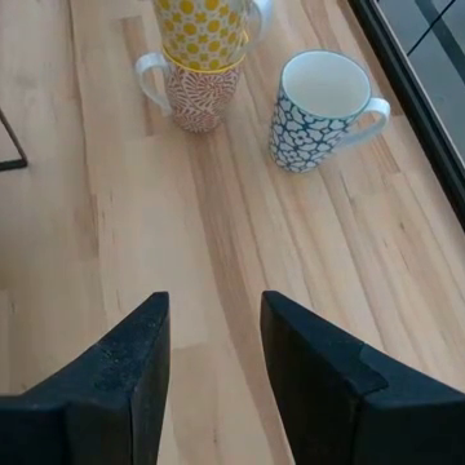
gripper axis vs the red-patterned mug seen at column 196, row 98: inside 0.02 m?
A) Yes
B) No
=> B
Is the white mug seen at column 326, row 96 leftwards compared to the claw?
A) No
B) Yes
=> A
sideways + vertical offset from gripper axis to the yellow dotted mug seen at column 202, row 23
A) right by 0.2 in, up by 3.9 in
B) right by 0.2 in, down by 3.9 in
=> A
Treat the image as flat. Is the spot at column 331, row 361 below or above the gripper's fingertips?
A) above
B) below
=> B
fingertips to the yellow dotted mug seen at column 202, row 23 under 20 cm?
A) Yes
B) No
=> B
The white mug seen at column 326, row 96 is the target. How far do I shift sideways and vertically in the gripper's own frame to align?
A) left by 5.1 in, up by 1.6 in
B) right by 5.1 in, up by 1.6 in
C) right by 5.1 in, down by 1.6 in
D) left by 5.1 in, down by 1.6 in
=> B
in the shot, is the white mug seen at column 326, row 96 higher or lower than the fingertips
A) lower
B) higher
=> B
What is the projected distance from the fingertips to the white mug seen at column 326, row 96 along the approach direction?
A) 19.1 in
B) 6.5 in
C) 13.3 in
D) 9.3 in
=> C
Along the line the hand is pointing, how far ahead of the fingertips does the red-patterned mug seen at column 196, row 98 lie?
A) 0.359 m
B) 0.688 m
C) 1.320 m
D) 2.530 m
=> A
